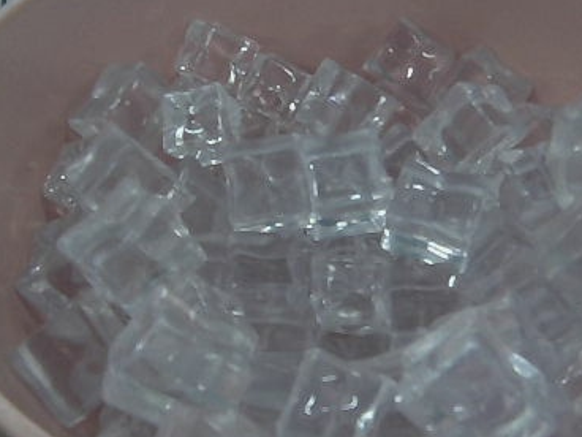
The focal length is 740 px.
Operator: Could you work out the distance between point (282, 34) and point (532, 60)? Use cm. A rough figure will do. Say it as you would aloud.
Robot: eight centimetres
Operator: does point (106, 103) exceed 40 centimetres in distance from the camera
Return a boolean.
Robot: false
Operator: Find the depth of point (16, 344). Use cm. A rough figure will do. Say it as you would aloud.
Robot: seventeen centimetres
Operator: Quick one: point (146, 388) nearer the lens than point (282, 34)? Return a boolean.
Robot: true
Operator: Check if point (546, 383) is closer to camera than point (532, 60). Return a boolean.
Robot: true
